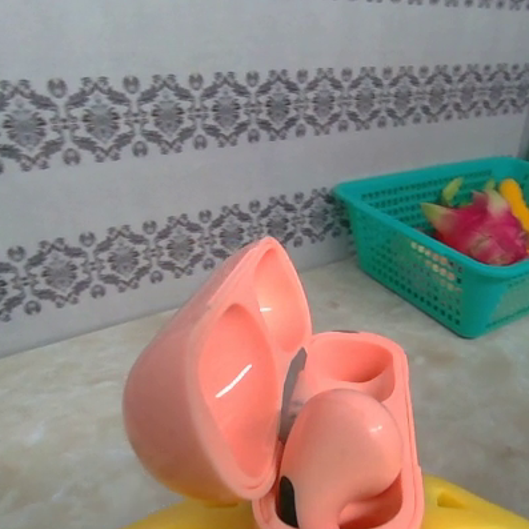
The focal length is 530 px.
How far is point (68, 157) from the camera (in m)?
0.448
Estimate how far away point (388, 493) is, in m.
0.066
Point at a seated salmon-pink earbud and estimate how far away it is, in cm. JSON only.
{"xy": [341, 459], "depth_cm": 6.1}
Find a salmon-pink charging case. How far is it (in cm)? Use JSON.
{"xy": [204, 385], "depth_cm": 5.9}
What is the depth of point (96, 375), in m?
0.476
